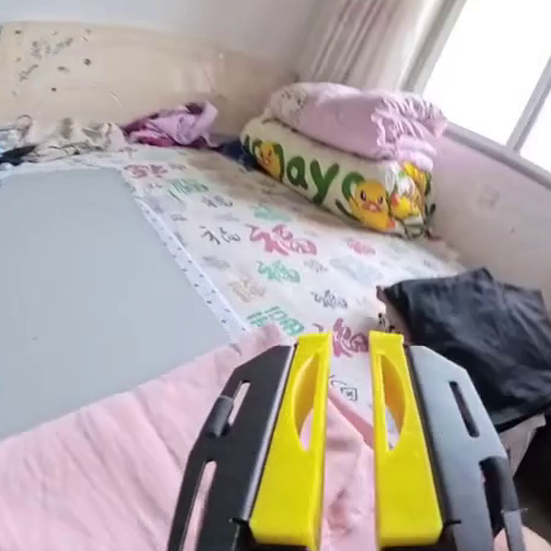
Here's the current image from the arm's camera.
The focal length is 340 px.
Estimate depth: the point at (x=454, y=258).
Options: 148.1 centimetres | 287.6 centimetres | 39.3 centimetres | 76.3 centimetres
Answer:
148.1 centimetres
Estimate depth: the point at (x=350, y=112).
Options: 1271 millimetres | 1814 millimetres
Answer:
1271 millimetres
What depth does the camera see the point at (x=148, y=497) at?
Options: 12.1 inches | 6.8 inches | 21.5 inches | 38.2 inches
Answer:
12.1 inches
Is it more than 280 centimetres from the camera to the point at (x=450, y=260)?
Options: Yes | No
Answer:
No
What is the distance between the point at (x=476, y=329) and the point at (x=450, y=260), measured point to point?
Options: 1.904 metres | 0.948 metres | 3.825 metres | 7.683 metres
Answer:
0.948 metres
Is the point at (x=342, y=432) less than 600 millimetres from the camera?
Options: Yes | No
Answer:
Yes
